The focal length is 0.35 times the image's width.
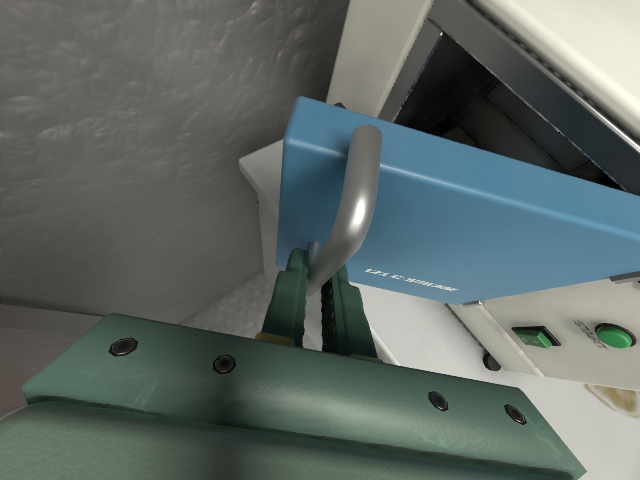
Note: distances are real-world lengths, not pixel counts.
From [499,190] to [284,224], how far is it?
0.385ft

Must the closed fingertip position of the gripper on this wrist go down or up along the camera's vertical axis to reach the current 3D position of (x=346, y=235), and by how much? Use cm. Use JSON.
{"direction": "up", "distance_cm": 1.8}

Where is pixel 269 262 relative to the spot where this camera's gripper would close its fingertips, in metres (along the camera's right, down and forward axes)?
(-0.162, 0.057, 0.652)

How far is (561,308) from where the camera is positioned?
0.220 metres

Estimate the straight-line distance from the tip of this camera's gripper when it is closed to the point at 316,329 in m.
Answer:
0.678

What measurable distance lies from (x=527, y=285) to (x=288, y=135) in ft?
0.686

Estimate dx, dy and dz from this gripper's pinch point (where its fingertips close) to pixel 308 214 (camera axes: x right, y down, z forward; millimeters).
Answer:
(-4, -32, -6)

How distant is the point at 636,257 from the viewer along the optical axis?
0.419ft

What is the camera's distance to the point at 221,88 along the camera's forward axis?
1.025ft

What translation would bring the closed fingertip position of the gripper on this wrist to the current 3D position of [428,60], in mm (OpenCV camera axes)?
(91, -162, 48)

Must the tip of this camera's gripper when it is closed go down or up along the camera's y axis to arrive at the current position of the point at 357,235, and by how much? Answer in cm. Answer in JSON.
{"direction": "up", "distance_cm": 1.8}

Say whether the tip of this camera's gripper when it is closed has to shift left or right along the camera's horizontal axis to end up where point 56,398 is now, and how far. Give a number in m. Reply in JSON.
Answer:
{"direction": "left", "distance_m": 0.042}

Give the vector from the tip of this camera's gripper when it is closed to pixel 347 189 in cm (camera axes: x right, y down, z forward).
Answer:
(1.1, -3.2, -7.7)

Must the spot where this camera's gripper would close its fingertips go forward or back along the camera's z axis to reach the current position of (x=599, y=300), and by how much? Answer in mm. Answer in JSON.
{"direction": "forward", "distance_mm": 41}

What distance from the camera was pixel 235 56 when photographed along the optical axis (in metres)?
0.292

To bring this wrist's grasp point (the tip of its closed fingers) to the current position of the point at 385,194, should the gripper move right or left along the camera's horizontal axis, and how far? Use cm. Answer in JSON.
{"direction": "right", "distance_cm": 3.4}

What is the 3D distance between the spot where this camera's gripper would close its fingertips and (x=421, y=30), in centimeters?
20.0

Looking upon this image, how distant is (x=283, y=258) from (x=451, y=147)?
0.165m

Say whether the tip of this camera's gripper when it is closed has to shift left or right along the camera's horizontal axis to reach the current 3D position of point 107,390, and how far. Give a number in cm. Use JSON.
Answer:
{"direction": "left", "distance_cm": 3.4}

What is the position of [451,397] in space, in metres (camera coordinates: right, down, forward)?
(0.032, 0.039, 0.061)
